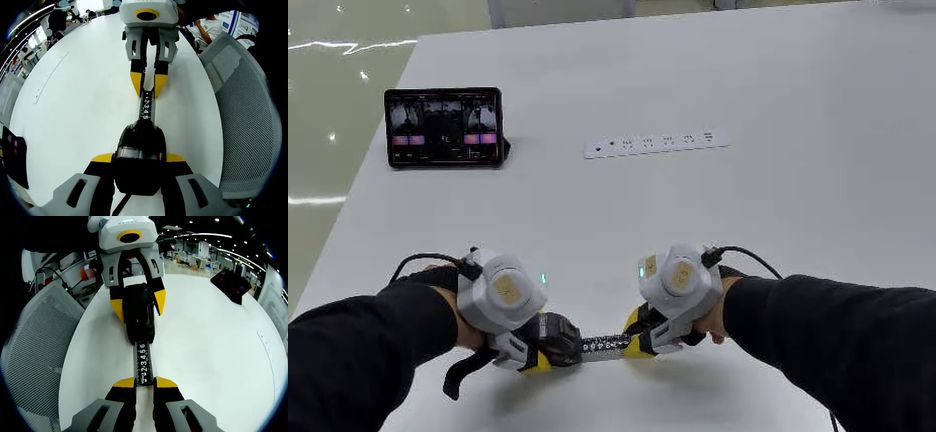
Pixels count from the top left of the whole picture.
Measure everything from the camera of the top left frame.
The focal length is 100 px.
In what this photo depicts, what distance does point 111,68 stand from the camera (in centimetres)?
23.0

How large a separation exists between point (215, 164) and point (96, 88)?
324 mm

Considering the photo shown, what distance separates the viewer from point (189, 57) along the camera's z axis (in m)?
0.260

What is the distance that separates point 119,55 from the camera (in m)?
0.258

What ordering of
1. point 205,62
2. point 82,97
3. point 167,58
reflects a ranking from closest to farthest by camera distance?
point 167,58 → point 82,97 → point 205,62

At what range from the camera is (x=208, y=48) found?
220 millimetres

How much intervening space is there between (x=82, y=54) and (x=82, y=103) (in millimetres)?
246

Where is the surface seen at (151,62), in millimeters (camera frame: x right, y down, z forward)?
(21, -126, 240)

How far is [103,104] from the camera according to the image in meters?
0.184

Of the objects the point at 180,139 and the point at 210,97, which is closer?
the point at 180,139

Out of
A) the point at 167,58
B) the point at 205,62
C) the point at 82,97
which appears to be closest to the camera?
the point at 167,58

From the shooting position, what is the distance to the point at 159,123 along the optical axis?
0.553 ft

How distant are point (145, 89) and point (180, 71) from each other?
11.4 cm

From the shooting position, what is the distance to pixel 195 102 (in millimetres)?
191

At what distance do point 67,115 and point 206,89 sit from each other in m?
0.345

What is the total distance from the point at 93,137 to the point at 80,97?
105 mm

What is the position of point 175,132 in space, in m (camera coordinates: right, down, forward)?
(0.058, 0.045, 0.164)

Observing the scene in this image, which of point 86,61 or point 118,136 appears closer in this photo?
point 118,136

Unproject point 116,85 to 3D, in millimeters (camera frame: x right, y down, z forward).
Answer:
(-62, -52, 206)

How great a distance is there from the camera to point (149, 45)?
0.285m

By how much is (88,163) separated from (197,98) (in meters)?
0.263

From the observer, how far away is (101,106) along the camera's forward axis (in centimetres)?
18.2
